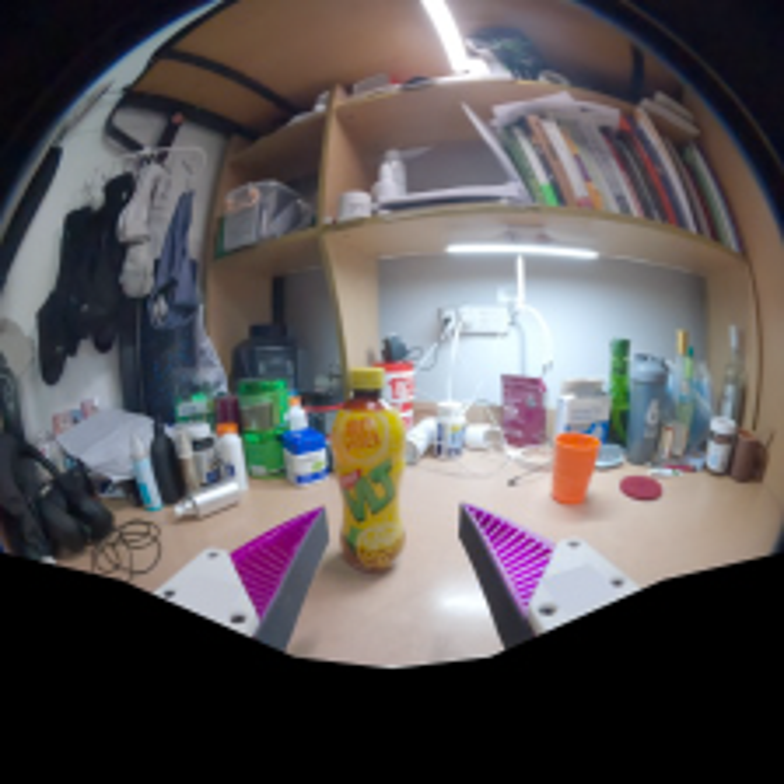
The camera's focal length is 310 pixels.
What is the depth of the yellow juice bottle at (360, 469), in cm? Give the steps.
True span ≈ 5.5 cm
Opposite edges: (337, 469), (400, 469)
Span in the image = 400 - 337 = 63 px
Distance = focal length · true span / span in the image = 310 · 5.5 / 63 = 27.1 cm
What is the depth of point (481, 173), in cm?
71.2
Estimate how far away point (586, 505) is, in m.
0.37
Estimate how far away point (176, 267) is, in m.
0.47
